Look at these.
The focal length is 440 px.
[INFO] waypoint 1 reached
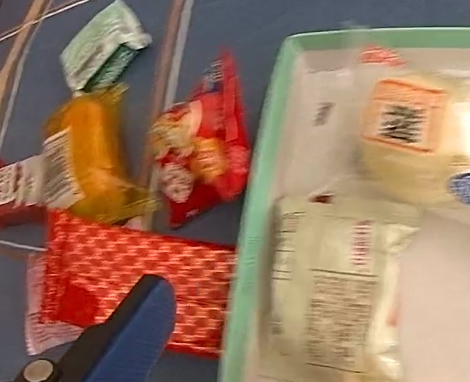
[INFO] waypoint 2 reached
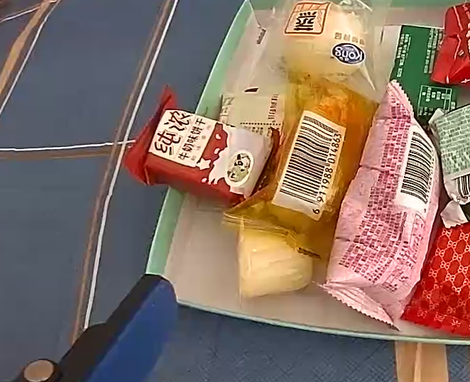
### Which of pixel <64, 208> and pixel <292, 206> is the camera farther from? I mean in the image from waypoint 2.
Pixel <64, 208>.

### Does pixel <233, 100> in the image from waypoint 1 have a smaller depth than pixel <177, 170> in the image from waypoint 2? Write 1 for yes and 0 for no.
1

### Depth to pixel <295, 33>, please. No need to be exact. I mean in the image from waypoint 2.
Roughly 10 inches.

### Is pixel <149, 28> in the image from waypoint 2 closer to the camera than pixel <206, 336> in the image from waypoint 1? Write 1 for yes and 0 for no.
0

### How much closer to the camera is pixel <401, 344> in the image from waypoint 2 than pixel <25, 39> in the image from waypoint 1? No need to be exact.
8 inches.

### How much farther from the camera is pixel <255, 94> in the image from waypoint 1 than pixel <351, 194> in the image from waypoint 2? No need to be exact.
2 inches.

